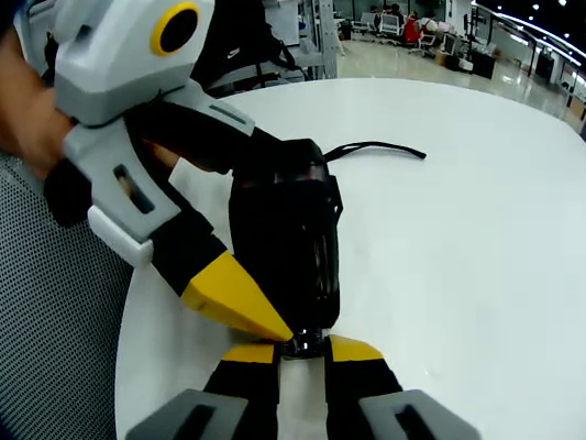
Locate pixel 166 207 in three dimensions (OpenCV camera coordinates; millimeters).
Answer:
(-47, -5, 78)

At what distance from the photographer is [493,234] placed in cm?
14.7

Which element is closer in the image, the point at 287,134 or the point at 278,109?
the point at 287,134

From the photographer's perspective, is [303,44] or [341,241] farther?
[303,44]

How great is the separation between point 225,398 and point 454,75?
421.9 centimetres

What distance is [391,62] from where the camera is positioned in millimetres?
2740

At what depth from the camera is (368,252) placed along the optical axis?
15.8cm

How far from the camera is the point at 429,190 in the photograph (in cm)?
18.6

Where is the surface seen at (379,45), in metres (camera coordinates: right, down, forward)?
(1.741, -3.651, 3.575)

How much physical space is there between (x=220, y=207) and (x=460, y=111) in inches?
15.51

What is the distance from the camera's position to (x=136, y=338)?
0.135 metres

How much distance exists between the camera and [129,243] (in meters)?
0.066

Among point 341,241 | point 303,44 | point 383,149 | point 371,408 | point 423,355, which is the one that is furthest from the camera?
point 303,44

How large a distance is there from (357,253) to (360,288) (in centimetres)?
2.7

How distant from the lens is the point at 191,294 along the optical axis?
7.6cm

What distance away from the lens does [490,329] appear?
0.339 feet

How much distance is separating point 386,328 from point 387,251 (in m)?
0.056
